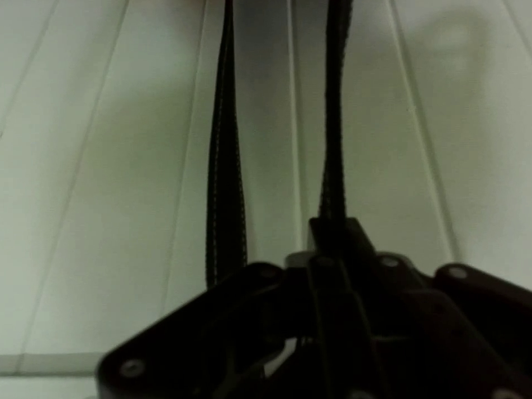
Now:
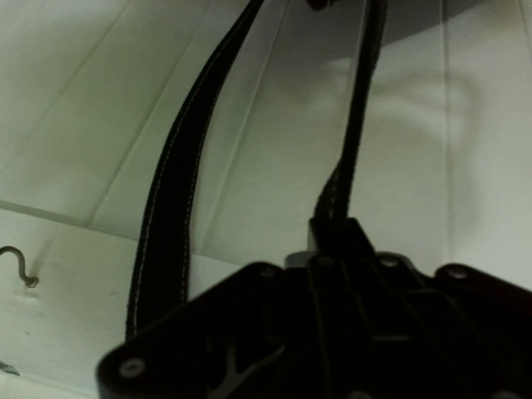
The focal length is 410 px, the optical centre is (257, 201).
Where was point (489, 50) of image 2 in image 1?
out of view
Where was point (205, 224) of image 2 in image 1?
hidden
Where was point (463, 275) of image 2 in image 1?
on the gripper
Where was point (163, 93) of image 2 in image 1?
[304, 147]
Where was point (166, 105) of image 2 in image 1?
[317, 163]
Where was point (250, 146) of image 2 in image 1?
[454, 186]
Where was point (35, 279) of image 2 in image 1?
out of view
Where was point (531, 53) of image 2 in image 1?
out of view
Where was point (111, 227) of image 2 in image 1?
hidden
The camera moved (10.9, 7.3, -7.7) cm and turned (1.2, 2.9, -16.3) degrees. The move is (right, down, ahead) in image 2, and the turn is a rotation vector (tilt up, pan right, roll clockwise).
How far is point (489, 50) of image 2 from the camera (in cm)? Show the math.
Same point in image 1: out of view, so can't triangulate
Estimated depth ≈ 39.9 cm
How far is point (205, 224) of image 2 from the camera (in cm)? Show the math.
Same point in image 1: hidden, so can't triangulate
Estimated depth ≈ 28.9 cm
